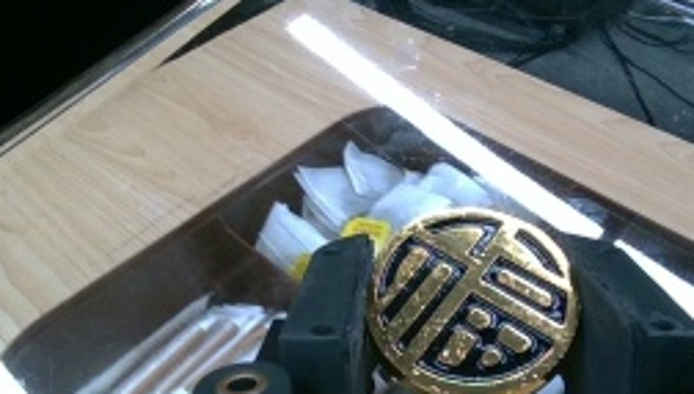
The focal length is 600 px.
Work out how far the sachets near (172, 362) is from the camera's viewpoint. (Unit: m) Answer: 0.266 m
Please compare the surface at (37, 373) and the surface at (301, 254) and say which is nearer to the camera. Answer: the surface at (37, 373)
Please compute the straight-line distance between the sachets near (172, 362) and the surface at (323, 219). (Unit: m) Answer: 0.100 m
